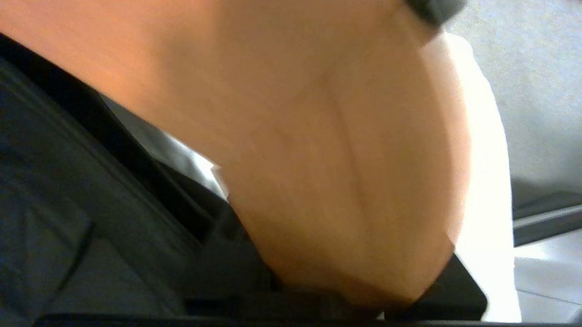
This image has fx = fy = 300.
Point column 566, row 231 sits 10.6 inches from the camera.
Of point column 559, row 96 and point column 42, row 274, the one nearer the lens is point column 42, row 274.
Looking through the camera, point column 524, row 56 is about 18.0 inches away.
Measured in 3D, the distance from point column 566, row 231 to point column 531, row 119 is 10.7 inches.
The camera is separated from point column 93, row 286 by 8.4 inches.
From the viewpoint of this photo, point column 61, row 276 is 8.7 inches away.
